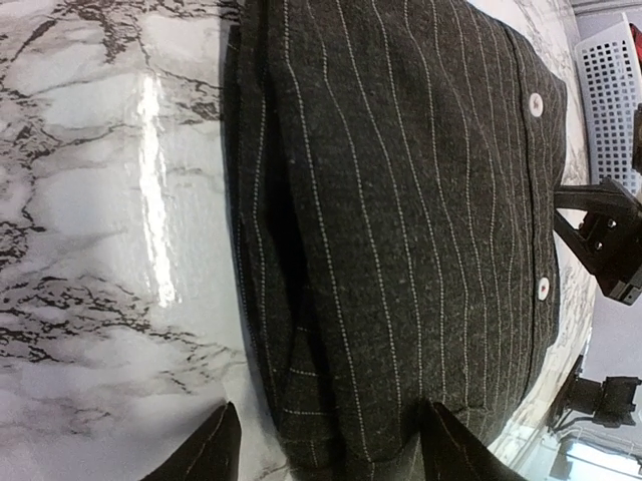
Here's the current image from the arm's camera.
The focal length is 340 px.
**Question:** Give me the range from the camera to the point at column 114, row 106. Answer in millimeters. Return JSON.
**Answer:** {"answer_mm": 69}

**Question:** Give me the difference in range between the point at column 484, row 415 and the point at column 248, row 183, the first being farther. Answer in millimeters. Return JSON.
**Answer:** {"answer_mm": 38}

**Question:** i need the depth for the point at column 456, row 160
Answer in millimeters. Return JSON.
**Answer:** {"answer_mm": 102}

